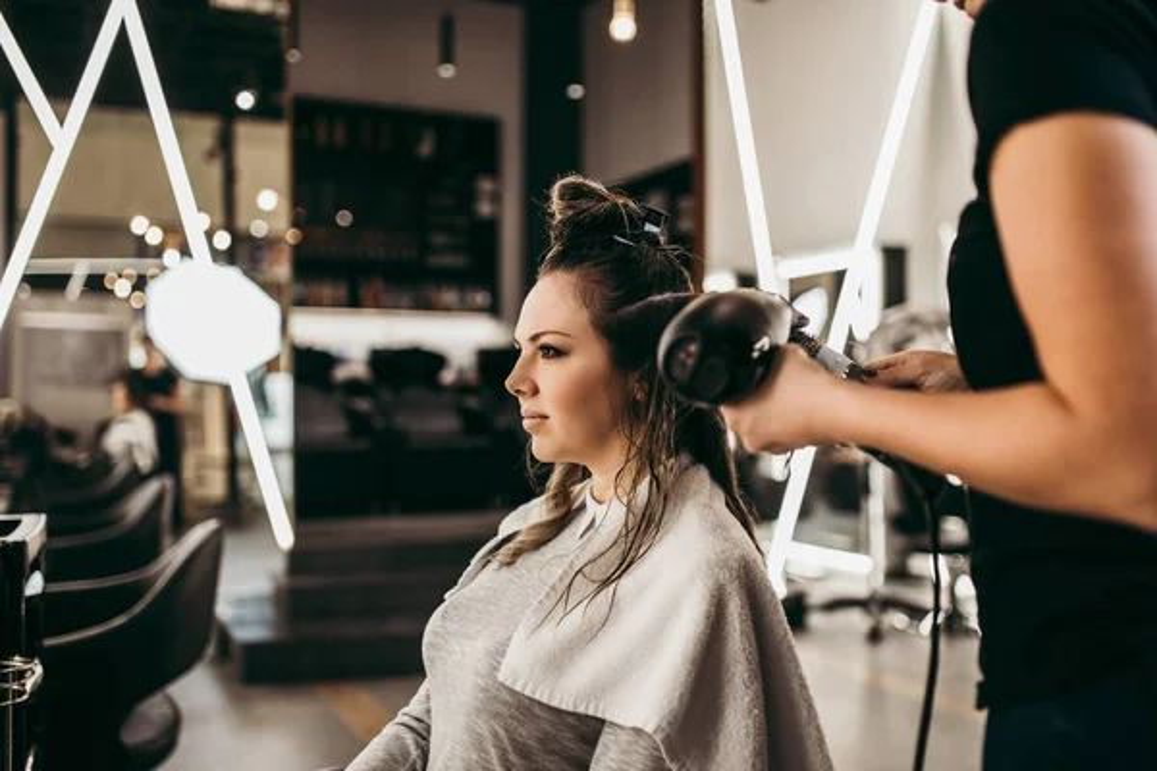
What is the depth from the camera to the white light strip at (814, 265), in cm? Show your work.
Edge pixels: (776, 270), (852, 256)
Physical size across the line of sight ~ 36.9 cm
Apparent size = sqrt((852 - 776)**2 + (270 - 256)**2) = 77 px
Focal length ~ 1000 px
Depth = focal length * physical size / apparent size = 1000 * 36.9 / 77 = 479.2 cm
